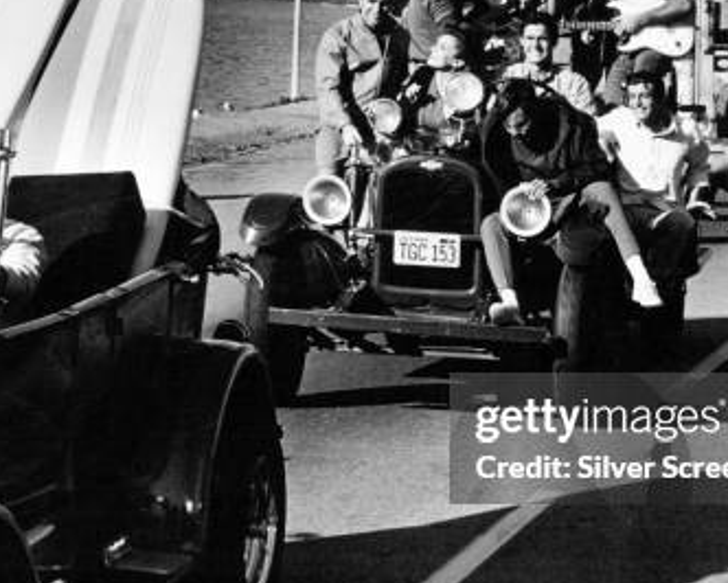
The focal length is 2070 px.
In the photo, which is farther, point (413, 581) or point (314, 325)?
point (314, 325)

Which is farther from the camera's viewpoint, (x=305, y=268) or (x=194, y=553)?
(x=305, y=268)

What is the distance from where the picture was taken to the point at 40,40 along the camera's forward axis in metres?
6.76

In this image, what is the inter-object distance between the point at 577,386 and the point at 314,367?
2157mm

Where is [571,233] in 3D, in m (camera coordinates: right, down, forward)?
(0.96, -0.27, 9.61)

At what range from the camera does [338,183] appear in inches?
416

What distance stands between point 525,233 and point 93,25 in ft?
11.1

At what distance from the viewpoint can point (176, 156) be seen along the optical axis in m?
6.36

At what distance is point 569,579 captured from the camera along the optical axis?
7.03 meters

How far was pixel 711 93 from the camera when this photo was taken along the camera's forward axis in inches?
694

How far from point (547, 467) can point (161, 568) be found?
11.3ft

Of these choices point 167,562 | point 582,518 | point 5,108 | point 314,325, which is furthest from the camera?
point 314,325

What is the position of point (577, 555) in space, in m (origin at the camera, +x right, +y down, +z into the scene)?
(0.76, 0.94, 7.36)

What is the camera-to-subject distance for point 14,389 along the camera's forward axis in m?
5.09

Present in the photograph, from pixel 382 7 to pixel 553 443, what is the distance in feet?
11.7

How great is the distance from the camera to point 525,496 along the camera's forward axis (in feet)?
27.3

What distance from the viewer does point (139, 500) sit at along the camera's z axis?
580 centimetres

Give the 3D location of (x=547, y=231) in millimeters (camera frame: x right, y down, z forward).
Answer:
(873, -288, 9880)

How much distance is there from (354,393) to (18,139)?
404cm

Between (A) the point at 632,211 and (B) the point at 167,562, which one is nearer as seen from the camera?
(B) the point at 167,562

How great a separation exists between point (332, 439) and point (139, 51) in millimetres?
3153

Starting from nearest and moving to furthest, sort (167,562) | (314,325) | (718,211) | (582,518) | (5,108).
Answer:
(167,562), (5,108), (582,518), (314,325), (718,211)

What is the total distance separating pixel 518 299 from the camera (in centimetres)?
991
